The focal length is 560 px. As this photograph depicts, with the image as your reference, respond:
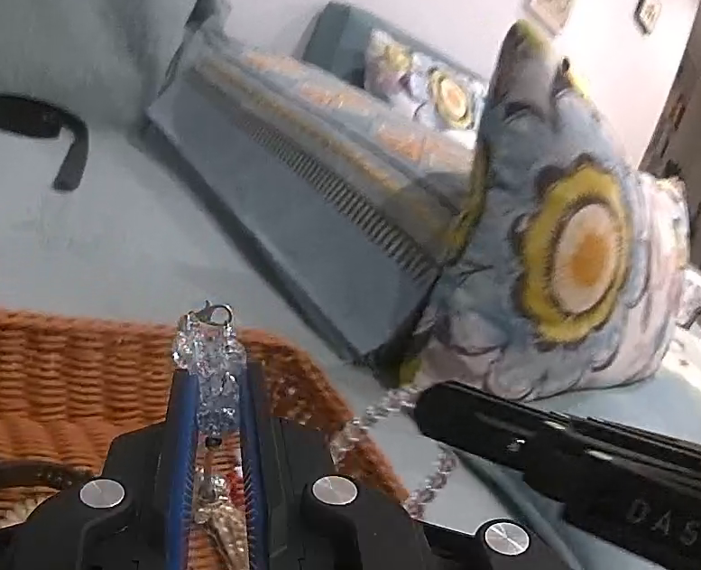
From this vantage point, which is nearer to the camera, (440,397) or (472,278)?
(440,397)

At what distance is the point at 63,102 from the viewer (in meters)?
0.879

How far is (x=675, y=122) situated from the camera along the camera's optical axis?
4.382 meters

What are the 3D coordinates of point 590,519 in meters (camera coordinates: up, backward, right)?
(-0.056, -0.117, 0.061)

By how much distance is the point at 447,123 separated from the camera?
1.353m

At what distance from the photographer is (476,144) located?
52.8 centimetres

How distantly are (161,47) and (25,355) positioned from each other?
0.889 m

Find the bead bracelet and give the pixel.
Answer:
(375,414)

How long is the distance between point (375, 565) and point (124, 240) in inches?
22.15

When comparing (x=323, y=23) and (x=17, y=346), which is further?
(x=323, y=23)

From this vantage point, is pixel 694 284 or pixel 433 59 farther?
pixel 694 284

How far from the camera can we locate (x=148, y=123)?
99.8 centimetres

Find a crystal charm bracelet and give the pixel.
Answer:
[211,360]

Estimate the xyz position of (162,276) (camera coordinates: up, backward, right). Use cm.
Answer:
(0.7, -53.3, -18.7)

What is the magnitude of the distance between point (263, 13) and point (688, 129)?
5.038m

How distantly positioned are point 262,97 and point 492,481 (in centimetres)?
64.3

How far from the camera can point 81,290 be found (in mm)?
435

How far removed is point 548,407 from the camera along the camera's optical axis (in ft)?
1.786

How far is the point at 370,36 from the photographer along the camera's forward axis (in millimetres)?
1296
